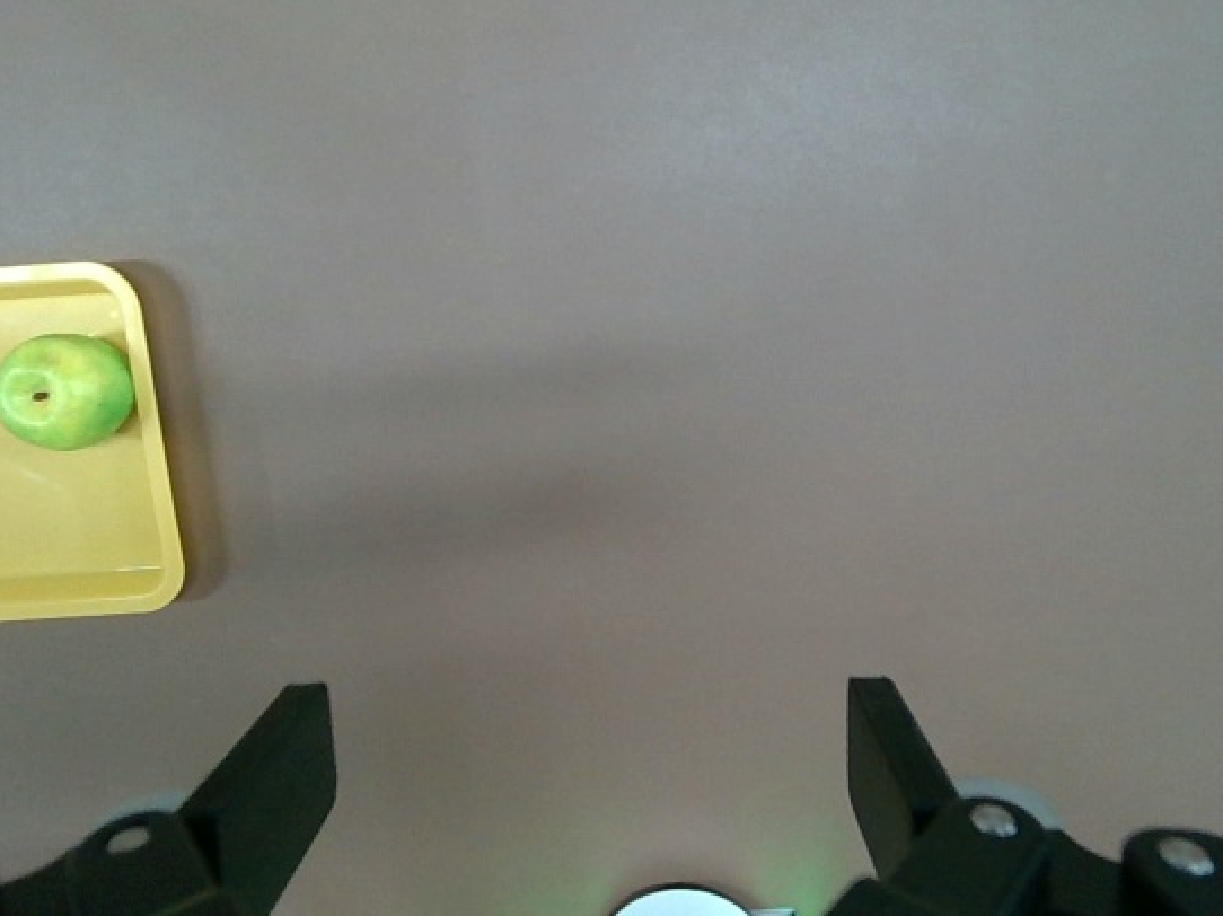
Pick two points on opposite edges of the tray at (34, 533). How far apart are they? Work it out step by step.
Physical size ≈ 26.4 cm
Edge pixels: (32, 267), (54, 616)
Size in pixels = √((54 - 32)² + (616 - 267)²) = 350 px
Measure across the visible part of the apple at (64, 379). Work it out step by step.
Physical size ≈ 8.0 cm
Edge pixels: (64, 335), (64, 450)
Size in pixels = 450 - 335 = 115 px
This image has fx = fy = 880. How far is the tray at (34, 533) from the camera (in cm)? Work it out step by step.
Distance = focal length × physical size / size in pixels = 880 × 26.4 / 350 = 66.4 cm
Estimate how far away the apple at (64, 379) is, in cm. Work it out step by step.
Distance = focal length × physical size / size in pixels = 880 × 8.0 / 115 = 61.2 cm
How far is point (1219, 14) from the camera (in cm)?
58.6
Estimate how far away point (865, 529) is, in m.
0.661
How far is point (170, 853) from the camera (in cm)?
10.1
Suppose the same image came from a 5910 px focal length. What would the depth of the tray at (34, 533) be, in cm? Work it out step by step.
Distance = focal length × physical size / size in pixels = 5910 × 26.4 / 350 = 445.8 cm
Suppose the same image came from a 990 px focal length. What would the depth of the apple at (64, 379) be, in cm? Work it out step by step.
Distance = focal length × physical size / size in pixels = 990 × 8.0 / 115 = 68.9 cm
